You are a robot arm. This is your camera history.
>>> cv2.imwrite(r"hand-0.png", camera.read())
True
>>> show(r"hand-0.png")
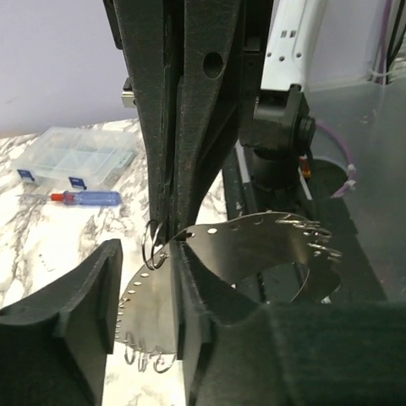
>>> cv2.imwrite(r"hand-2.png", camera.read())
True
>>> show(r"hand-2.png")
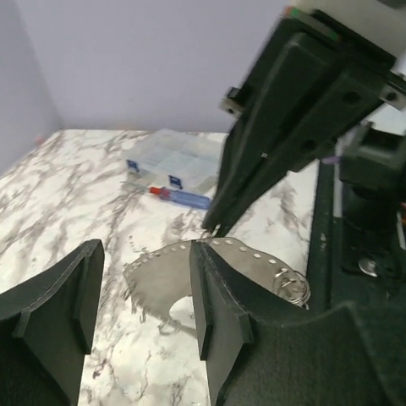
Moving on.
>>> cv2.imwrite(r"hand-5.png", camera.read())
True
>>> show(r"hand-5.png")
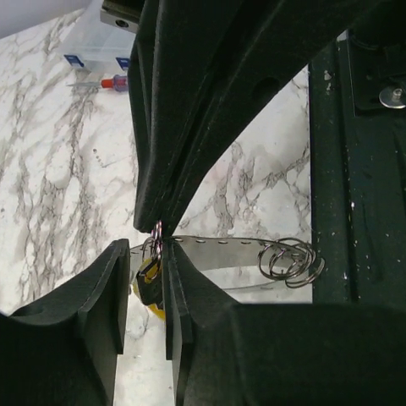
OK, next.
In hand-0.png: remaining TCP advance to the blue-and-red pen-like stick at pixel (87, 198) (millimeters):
275
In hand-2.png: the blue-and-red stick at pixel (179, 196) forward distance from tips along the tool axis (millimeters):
315
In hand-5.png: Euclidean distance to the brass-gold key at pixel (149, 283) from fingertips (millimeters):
16
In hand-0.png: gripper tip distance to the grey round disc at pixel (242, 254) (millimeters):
43
